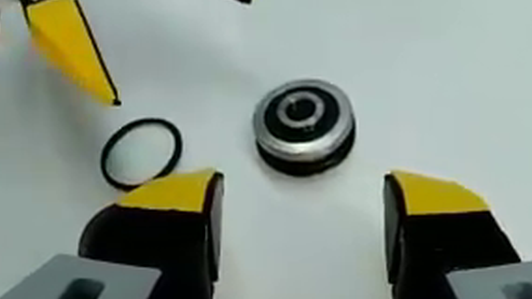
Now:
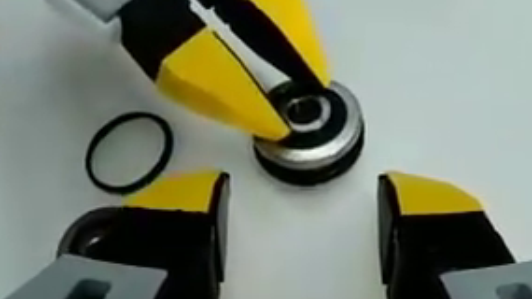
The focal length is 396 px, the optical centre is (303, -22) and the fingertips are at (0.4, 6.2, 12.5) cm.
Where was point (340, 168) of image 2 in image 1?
[334, 159]
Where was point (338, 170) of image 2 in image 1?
[333, 162]
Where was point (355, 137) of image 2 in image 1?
[347, 131]
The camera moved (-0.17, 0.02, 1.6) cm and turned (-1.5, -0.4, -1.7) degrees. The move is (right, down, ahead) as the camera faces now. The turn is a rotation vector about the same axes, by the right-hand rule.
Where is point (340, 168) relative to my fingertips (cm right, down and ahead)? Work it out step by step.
In image 1: (334, 159)
Lens distortion: significant, but it mostly cancels in the depth
Without the rotation = (334, 159) rotated by (1.5, 0.4, 1.7) degrees = (331, 148)
Parallax in y = 148 - 168 = -20 px
Pixels from centre = 148 - (-22) = 170 px
Depth = (focal length * move down - pixels from centre * move ahead) / parallax = (396 * 0.02 - 170 * 1.6) / (-20) = (7.92 - 272) / (-20) = -264.08 / (-20) = 13.2 cm
Right of the camera: about 1.3 cm
Down from the camera: about 6.9 cm
Offset = (right, down, depth) - fingertips = (1.3, 6.9, 13.2) - (0.4, 6.2, 12.5) = (0.9, 0.7, 0.7) cm
Between the fingers? maybe
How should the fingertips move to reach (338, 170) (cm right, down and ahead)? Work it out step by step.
In image 1: (333, 162)
Lens distortion: too large to triangulate
Depth: about 13.1 cm
Right of the camera: about 1.3 cm
Down from the camera: about 6.9 cm
Offset = (right, down, depth) - fingertips = (1.3, 6.9, 13.1) - (0.4, 6.2, 12.5) = (0.9, 0.7, 0.6) cm
Between the fingers? maybe
